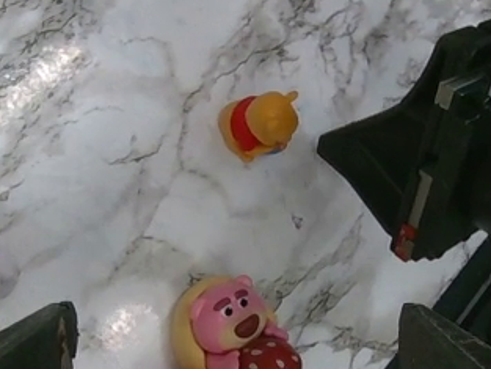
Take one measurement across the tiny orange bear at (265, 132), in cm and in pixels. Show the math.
Real size ≈ 3.0 cm
Opposite edges: (253, 96), (272, 153)
Apparent size = √((272 − 253)² + (153 − 96)²) = 60 px
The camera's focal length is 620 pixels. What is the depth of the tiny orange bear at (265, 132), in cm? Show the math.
Distance from the camera = focal length × real size ÷ apparent size = 620 × 3.0 ÷ 60 = 31.0 cm
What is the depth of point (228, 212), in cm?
32.7
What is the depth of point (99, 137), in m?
0.293
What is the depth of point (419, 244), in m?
0.272
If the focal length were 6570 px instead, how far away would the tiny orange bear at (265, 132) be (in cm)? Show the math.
Distance from the camera = focal length × real size ÷ apparent size = 6570 × 3.0 ÷ 60 = 328.5 cm
